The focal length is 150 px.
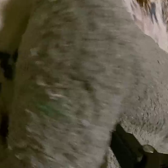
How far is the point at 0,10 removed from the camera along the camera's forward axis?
0.095 meters

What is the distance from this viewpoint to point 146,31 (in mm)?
251

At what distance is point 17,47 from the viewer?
0.381ft

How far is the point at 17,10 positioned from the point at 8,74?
0.056 meters

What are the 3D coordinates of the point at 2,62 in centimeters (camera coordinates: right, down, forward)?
(-6.8, -1.8, 11.1)

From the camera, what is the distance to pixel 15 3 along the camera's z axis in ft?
0.333

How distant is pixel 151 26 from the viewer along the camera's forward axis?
0.272 m

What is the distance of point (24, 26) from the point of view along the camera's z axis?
0.375 ft

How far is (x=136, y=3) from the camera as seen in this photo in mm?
227

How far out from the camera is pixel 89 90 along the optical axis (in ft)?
0.264

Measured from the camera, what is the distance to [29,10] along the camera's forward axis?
0.369 feet

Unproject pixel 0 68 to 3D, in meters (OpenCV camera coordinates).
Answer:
(-0.069, -0.012, 0.111)

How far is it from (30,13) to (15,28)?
0.020 m

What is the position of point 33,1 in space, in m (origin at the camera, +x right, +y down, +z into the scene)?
(-0.041, -0.072, 0.112)
